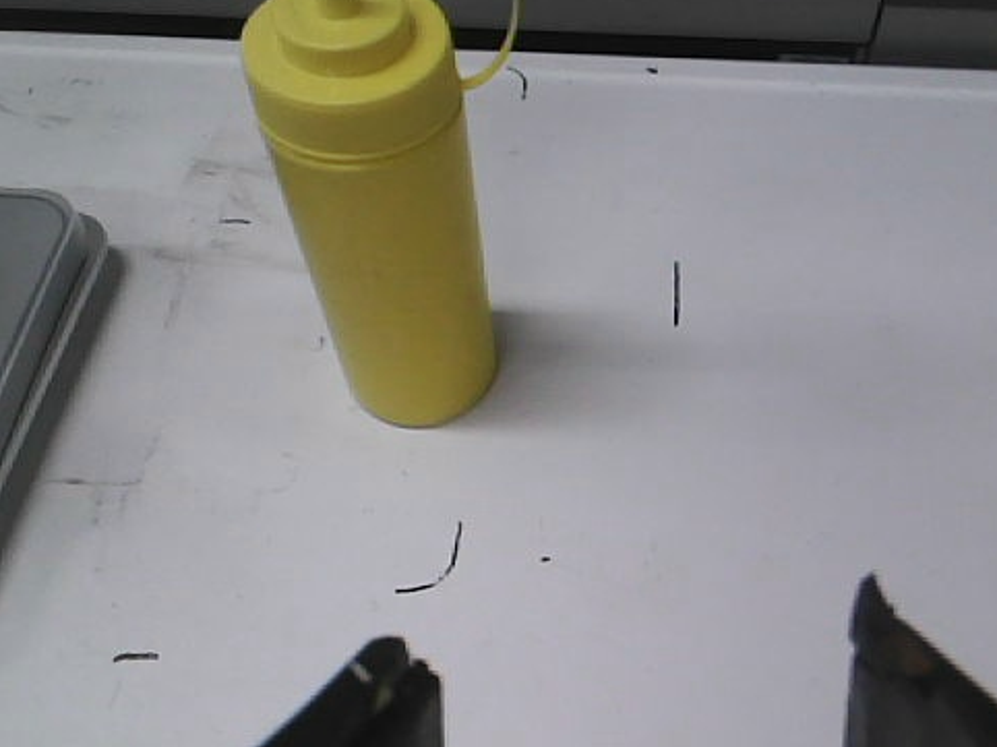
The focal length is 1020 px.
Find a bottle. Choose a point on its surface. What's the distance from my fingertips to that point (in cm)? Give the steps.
Where the fingertips would meet: at (644, 704), depth: about 11.7 cm
Bottle: at (356, 85), depth: about 28.5 cm
Ahead = object depth - fingertip depth = 28.5 - 11.7 = 16.8 cm
Right of the fingertips: about -7.6 cm
Down from the fingertips: about -12.6 cm
Straight-line distance = sqrt(ahead^2 + right^2 + down^2) = sqrt(16.8^2 + (-7.6)^2 + (-12.6)^2) = 22.3 cm
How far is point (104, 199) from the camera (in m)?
0.48
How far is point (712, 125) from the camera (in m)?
0.52
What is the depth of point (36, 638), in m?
0.36
